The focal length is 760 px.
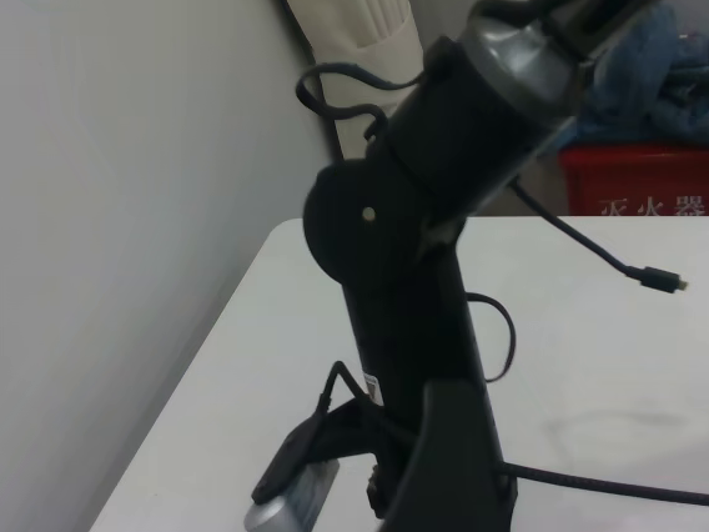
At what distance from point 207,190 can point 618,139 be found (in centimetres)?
82.6

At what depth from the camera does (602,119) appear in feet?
4.724

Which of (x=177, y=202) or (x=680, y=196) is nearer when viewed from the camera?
(x=177, y=202)

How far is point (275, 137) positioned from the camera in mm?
1221

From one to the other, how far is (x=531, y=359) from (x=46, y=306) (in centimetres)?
46.1

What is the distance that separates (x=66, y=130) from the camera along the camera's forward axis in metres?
0.759

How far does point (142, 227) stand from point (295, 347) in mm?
229

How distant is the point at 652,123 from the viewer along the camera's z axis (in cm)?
138.3

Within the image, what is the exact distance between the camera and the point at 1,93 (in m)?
0.678

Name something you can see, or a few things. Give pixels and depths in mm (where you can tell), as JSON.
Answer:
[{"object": "loose cable", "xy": [607, 487]}, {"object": "red box", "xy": [655, 180], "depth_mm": 1448}]

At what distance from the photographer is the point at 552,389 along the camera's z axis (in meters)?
0.693

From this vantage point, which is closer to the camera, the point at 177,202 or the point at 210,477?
the point at 210,477

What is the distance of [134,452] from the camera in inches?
33.19

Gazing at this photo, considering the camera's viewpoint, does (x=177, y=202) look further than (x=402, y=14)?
No

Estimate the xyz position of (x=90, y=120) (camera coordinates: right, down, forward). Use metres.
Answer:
(-0.270, -0.149, 0.792)

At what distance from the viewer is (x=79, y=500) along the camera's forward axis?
780 millimetres

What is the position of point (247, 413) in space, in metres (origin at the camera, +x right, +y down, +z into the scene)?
(-0.107, 0.148, 0.769)

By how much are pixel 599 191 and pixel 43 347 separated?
3.734ft
